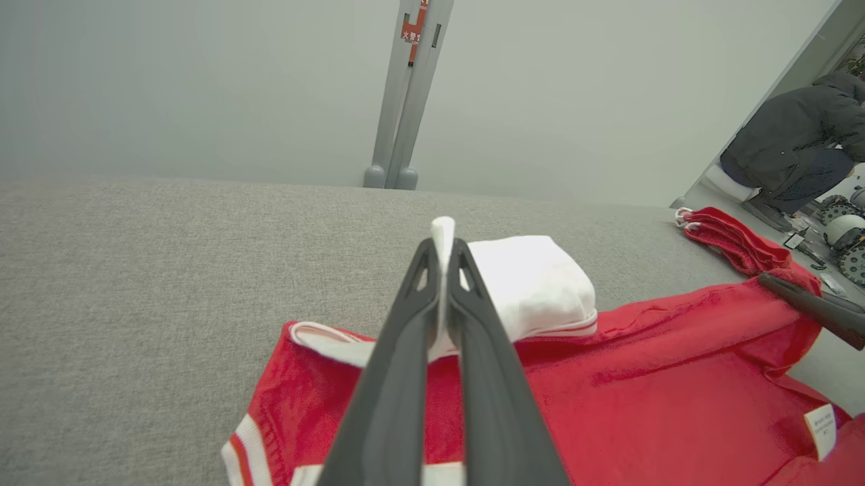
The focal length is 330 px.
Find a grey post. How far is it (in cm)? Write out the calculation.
Pixel: (409, 94)
Edges: (384, 88), (427, 97)
Size in the image = √((427 − 384)² + (97 − 88)²) = 44 px
Real size ≈ 7.6 cm
Distance from the camera = focal length × real size / size in the image = 330 × 7.6 / 44 = 57.0 cm
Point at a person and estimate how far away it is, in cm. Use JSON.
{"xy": [797, 148], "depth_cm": 169.9}
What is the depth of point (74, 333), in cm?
15.4
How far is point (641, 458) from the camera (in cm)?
18.2
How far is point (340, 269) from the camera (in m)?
0.232
